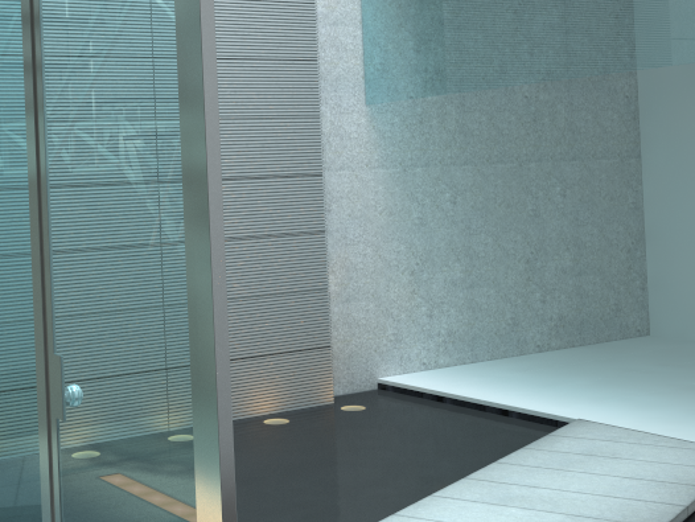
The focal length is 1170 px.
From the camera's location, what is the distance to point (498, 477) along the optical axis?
459 cm

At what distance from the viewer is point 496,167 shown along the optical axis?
24.0 ft

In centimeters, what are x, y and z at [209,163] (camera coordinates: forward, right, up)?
(196, -23, 16)

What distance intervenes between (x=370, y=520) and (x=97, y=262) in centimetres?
220

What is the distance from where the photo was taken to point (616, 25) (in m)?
5.19

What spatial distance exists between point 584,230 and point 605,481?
11.4 feet

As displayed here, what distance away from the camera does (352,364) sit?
265 inches

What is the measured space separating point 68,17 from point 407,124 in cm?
459

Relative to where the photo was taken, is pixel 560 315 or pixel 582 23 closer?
pixel 582 23

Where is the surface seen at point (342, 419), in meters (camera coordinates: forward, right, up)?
(6.03, -0.03, -0.80)

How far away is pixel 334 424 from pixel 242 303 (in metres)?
0.78

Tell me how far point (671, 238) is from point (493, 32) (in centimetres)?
273

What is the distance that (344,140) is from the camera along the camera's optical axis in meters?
6.64

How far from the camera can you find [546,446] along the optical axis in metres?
5.08

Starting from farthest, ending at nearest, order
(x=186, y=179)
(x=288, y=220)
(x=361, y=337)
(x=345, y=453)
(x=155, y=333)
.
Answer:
1. (x=361, y=337)
2. (x=288, y=220)
3. (x=345, y=453)
4. (x=155, y=333)
5. (x=186, y=179)

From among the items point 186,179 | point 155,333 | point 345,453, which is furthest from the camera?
point 345,453

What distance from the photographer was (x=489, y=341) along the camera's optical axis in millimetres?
7328

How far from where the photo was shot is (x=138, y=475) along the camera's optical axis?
2283 millimetres

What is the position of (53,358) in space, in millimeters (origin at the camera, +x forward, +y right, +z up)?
(2610, -658, -219)

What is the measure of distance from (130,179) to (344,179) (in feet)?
14.6

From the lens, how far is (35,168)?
262cm

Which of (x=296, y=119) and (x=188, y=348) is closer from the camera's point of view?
(x=188, y=348)

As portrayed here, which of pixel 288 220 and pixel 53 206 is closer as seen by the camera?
pixel 53 206
